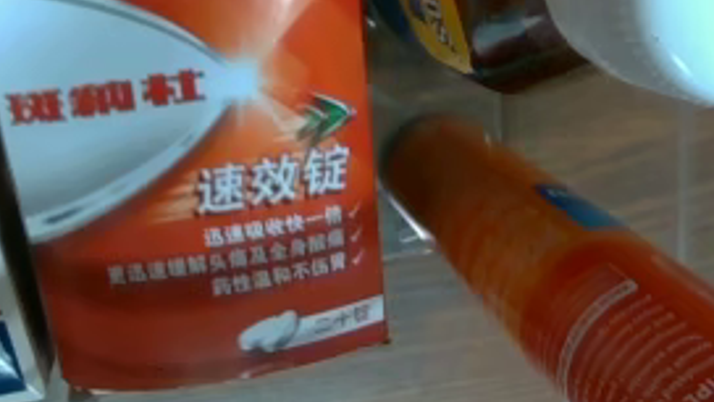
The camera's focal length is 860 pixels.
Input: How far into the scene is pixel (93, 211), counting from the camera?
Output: ~15.7 centimetres
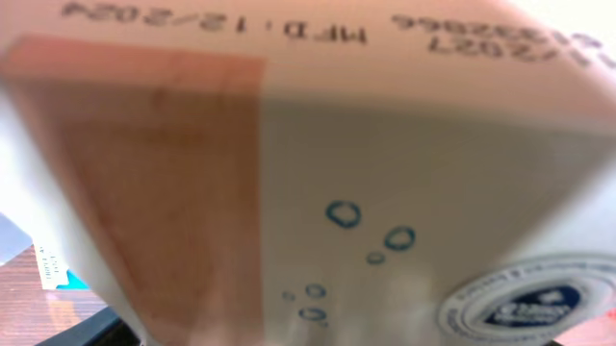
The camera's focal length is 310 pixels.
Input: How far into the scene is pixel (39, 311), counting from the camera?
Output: ~18.6 centimetres
